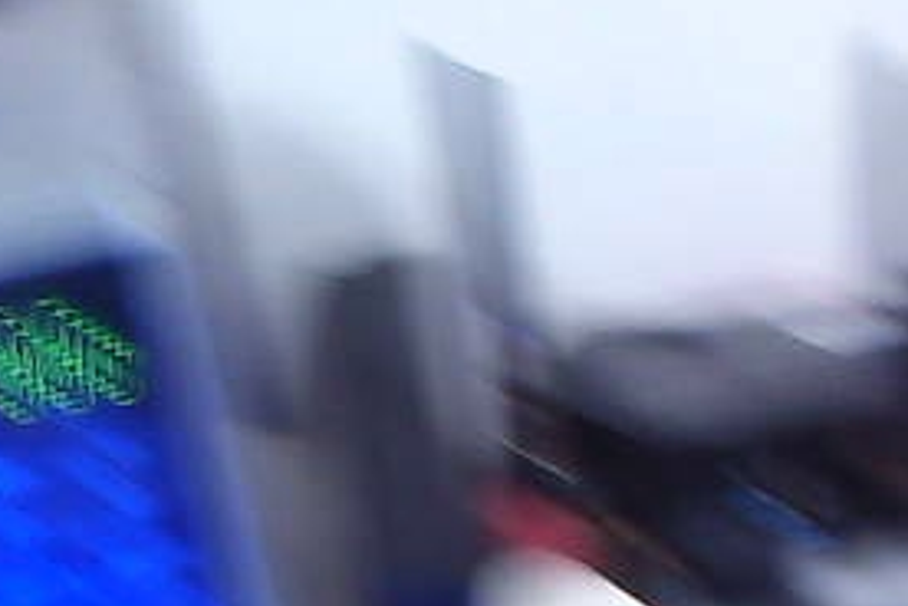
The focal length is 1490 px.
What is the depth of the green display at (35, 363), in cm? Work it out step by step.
Physical size ~ 2.8 cm
Opposite edges: (26, 303), (44, 413)
Size in pixels = sqrt((44 - 26)**2 + (413 - 303)**2) = 111 px
Depth = focal length * physical size / size in pixels = 1490 * 2.8 / 111 = 37.6 cm
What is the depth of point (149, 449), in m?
0.365
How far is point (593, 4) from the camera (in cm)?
75.8
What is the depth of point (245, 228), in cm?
78.6
